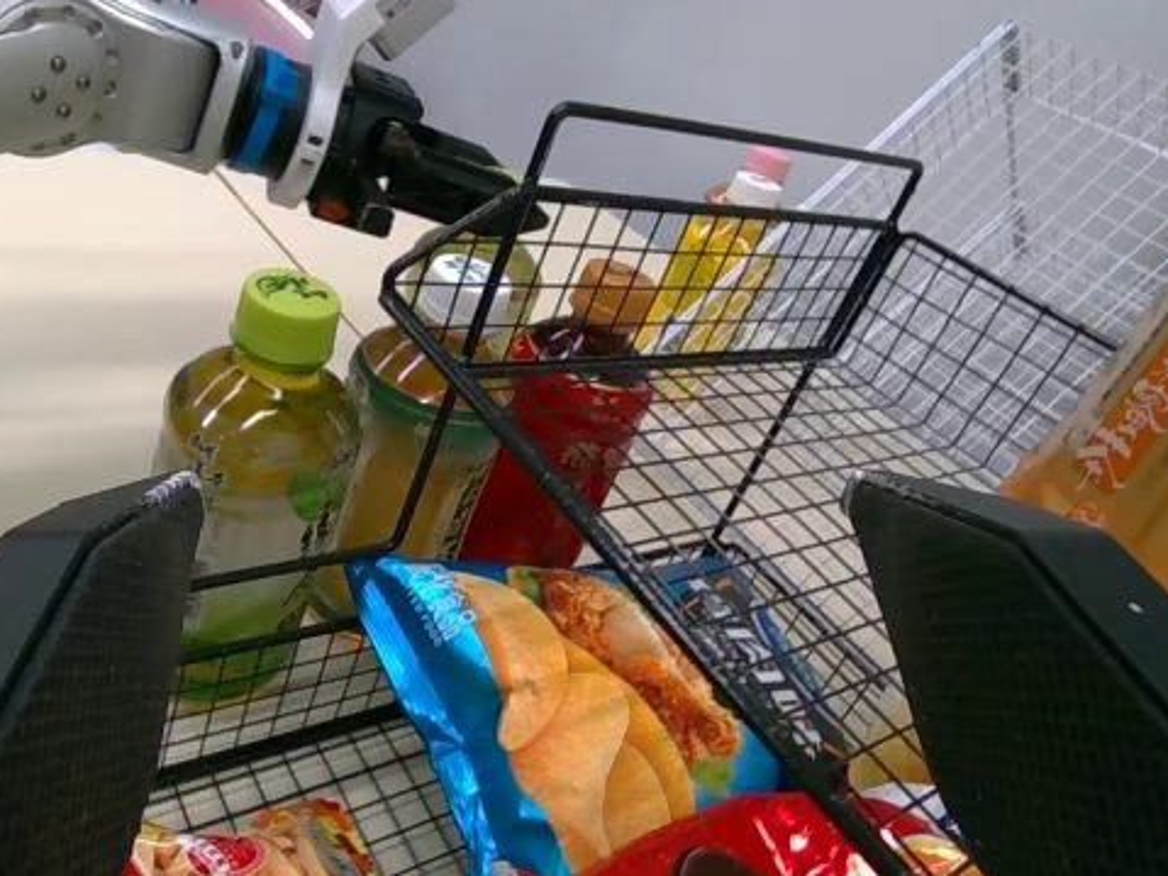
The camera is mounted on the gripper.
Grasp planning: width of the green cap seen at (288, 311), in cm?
approx. 2.8 cm
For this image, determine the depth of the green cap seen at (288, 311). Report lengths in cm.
approx. 26.4 cm
